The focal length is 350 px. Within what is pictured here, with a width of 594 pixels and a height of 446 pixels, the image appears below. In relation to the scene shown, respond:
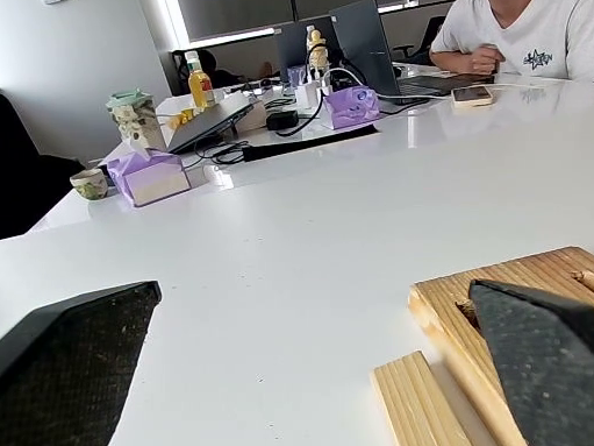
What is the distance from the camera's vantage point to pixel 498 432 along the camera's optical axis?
0.560 feet

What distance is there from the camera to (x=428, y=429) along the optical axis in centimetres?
16.8

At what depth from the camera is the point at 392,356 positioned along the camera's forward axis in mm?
242

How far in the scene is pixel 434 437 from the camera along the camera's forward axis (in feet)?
0.536

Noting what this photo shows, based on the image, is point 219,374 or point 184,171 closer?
point 219,374

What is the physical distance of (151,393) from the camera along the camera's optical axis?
9.68 inches

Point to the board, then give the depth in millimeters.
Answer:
(537,274), 242 millimeters

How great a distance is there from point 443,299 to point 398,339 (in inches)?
1.77

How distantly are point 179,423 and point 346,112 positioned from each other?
76.6 centimetres

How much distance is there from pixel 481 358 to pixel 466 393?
0.075 feet

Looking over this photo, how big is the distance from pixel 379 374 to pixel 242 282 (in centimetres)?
18.9

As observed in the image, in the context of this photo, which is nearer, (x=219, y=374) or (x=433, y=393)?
(x=433, y=393)

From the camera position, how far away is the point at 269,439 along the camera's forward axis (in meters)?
0.200

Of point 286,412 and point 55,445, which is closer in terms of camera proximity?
point 55,445

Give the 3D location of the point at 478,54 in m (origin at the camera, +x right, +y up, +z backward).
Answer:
(0.500, 0.460, -1.028)

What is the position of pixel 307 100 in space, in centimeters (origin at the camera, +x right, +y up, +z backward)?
(2.9, 32.3, -99.1)

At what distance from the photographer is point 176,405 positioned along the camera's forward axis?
0.764ft

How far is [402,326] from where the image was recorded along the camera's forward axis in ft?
0.878
